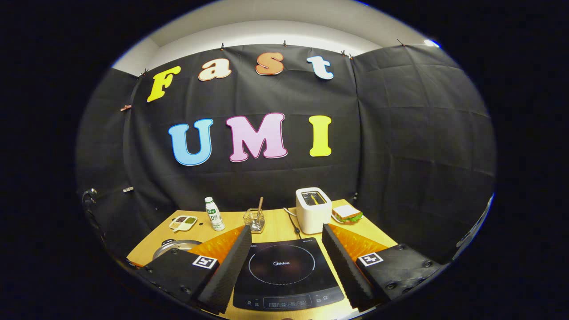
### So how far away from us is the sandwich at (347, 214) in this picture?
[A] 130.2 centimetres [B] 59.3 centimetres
B

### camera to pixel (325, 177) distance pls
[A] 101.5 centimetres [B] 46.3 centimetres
A

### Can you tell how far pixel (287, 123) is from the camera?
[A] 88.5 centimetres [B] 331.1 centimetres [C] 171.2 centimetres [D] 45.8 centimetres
A

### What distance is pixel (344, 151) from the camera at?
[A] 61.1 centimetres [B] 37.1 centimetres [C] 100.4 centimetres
C

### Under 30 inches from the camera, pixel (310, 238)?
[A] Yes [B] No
A

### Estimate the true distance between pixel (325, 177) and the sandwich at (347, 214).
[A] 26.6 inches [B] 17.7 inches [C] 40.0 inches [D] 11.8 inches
B

